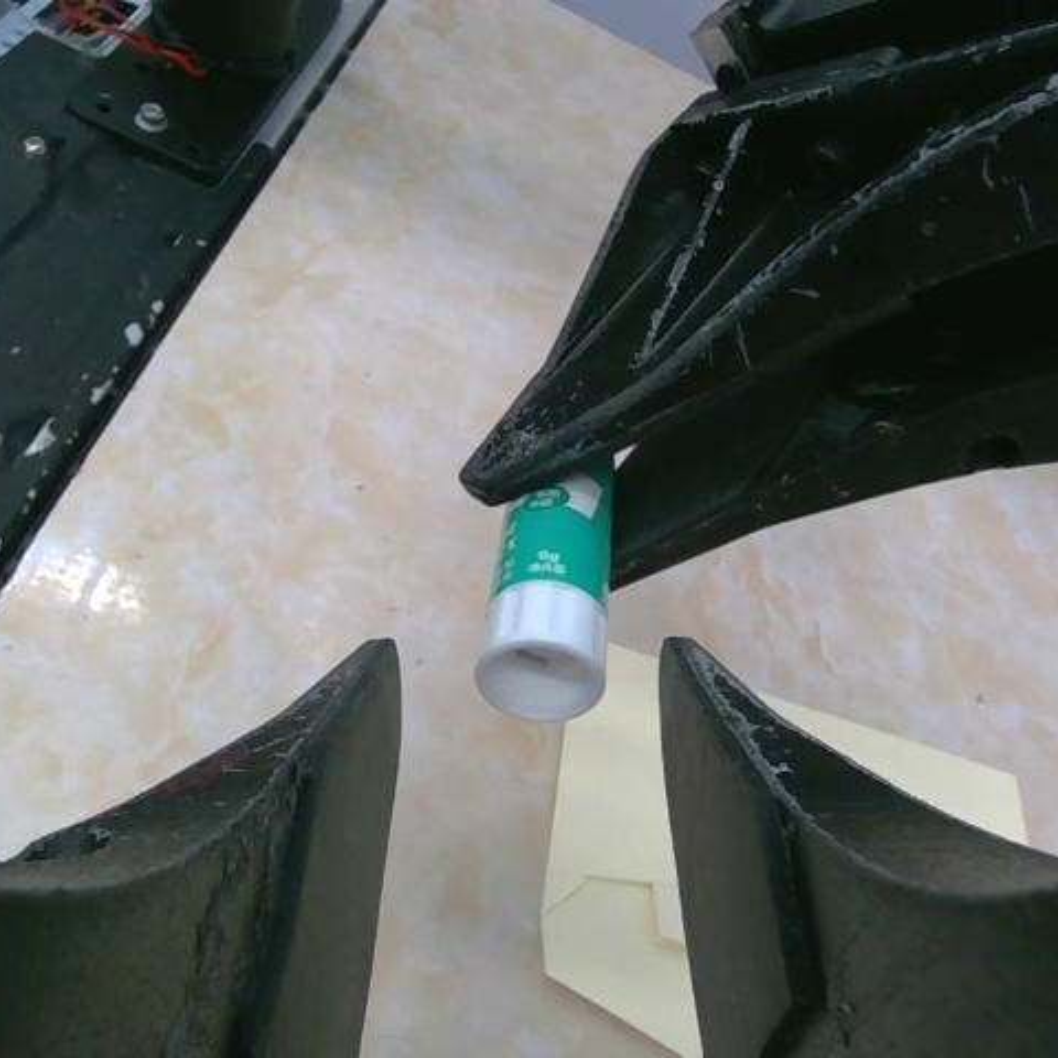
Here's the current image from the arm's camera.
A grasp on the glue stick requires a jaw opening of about 0.017 m.
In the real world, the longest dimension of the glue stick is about 0.038 m.
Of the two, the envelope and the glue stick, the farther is the envelope.
